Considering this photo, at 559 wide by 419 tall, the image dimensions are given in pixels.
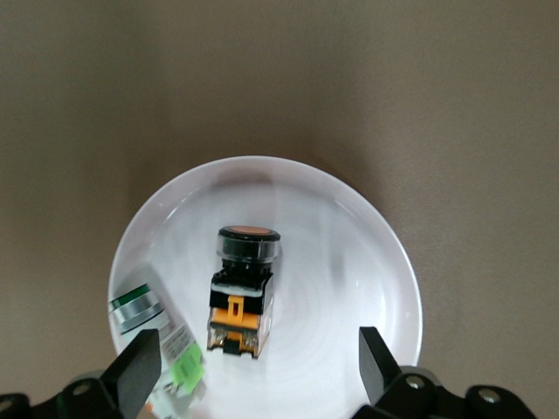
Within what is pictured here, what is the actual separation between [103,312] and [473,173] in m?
0.251

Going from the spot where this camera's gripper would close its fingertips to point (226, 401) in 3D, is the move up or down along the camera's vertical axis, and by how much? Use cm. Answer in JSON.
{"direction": "down", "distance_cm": 6.3}

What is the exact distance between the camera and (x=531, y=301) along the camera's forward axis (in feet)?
0.611

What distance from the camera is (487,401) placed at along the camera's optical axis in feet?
0.302

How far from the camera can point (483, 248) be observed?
18.8cm

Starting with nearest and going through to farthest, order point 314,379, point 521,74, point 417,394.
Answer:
point 417,394 < point 521,74 < point 314,379

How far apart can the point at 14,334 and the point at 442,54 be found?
339 mm

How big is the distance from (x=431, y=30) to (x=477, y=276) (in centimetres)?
13.8

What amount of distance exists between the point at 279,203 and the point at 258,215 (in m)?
0.014

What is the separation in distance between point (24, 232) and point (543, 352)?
33.8cm

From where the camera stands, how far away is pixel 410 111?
0.188m

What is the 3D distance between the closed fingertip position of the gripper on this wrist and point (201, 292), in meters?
0.061

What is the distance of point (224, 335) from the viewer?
0.182 m

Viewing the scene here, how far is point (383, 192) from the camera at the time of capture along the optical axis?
0.194 metres

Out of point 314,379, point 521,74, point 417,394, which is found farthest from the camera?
point 314,379

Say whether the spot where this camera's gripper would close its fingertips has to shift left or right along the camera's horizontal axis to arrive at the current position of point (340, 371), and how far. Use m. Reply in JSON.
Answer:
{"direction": "right", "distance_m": 0.046}

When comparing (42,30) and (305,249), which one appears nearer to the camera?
(305,249)

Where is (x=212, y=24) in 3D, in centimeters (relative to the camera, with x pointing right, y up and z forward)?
(-4.1, 11.2, 20.1)

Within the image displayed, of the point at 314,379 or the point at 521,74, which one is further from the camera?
the point at 314,379

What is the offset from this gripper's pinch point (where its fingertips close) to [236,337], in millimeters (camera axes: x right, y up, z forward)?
(-13, -8, 17)

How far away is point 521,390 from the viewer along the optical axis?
0.627 ft

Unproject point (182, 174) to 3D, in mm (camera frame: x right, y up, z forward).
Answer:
(-63, 23, 213)

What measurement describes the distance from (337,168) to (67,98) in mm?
183

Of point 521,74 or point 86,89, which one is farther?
point 86,89

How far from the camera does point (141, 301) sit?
0.199 metres

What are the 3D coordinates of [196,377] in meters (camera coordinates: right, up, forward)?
(-0.052, -0.103, 0.207)

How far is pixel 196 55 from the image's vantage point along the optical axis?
0.205 meters
